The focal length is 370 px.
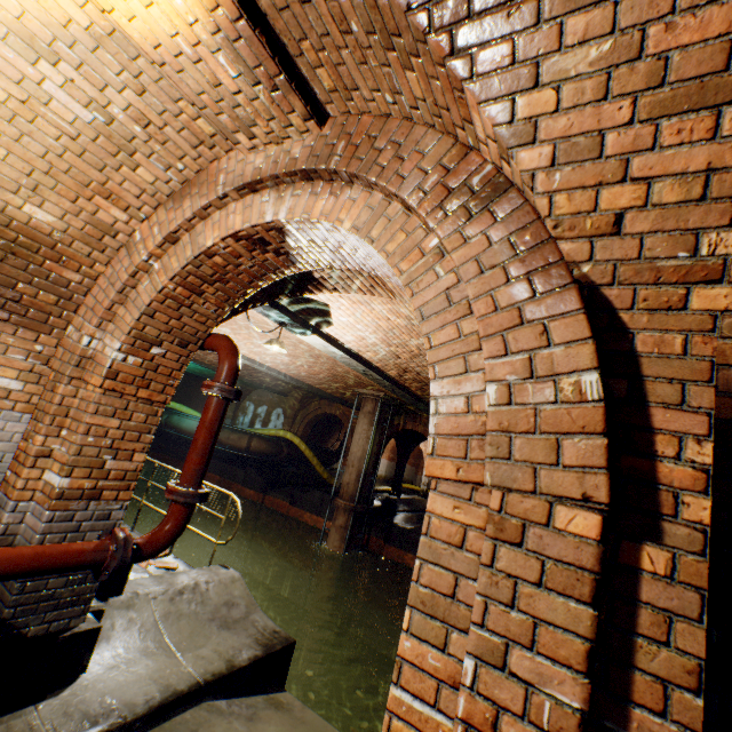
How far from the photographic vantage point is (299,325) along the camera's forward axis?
638 centimetres

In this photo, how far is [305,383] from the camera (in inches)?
560

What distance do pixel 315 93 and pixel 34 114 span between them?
204 cm

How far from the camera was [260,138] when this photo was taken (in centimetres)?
275

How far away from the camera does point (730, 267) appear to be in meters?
1.24

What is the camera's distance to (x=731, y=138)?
3.86ft

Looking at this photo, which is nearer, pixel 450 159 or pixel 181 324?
pixel 450 159

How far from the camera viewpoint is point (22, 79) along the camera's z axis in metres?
2.45

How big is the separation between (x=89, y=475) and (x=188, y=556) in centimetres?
1836

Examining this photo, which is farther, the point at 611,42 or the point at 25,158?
the point at 25,158

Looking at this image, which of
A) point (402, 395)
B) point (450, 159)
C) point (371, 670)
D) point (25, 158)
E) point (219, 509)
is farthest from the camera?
point (219, 509)

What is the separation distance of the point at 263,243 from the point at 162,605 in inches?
173

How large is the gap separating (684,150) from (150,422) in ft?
14.1

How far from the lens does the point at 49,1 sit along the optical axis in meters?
2.15

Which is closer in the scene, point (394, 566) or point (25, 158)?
point (25, 158)

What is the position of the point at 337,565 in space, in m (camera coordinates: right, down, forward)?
(-1.00, 7.13, 13.07)

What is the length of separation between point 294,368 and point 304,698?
405 inches

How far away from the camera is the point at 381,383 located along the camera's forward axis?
9.74 m

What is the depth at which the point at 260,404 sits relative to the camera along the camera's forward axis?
75.8ft

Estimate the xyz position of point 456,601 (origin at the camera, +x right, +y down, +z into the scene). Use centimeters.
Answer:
(36, 92, 143)

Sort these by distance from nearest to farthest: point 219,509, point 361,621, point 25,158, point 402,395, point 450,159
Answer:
point 450,159 → point 25,158 → point 402,395 → point 361,621 → point 219,509

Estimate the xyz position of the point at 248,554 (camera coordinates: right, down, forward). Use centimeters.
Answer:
(-561, 900, 1752)

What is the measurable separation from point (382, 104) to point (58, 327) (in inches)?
138
